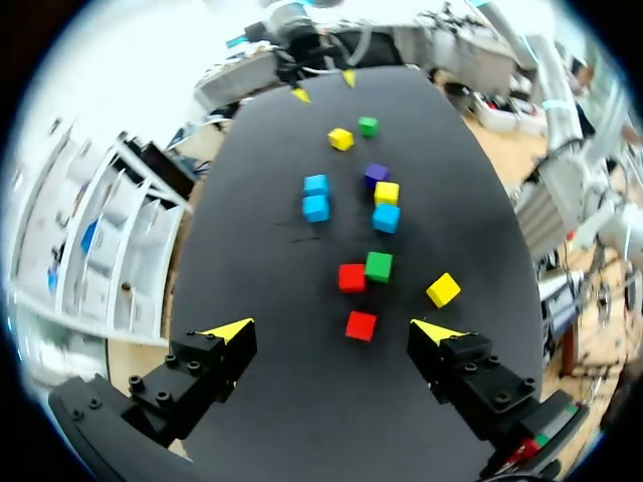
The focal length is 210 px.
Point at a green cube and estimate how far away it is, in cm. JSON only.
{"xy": [378, 261], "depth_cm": 26.3}
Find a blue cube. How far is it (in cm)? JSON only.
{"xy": [387, 215], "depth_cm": 28.5}
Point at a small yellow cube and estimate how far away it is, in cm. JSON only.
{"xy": [387, 191], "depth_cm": 30.1}
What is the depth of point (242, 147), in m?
0.500
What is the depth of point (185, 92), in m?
1.748
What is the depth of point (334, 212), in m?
0.342
